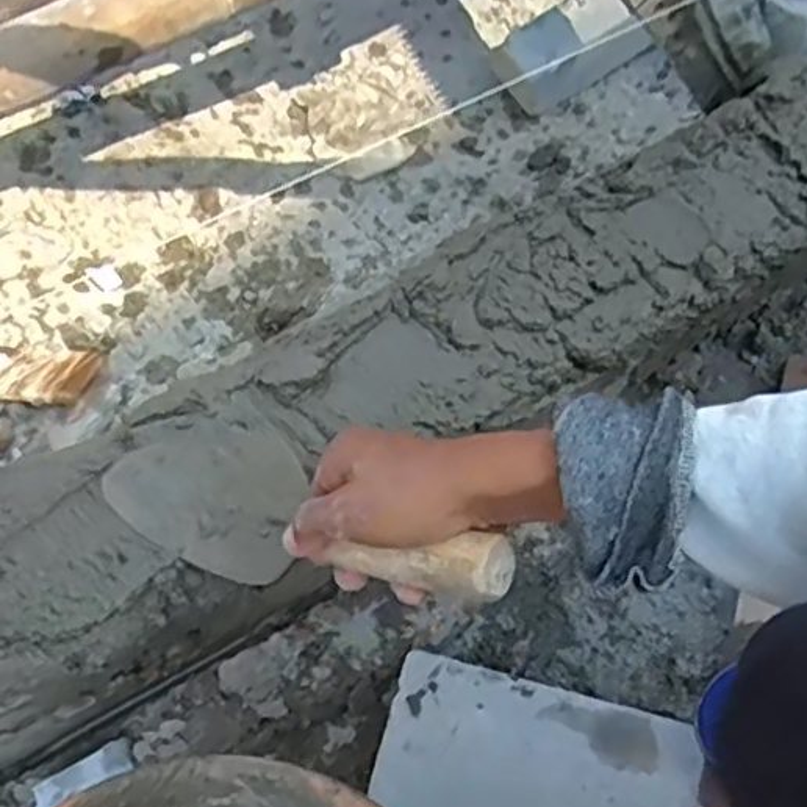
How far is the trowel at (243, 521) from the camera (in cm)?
50.6
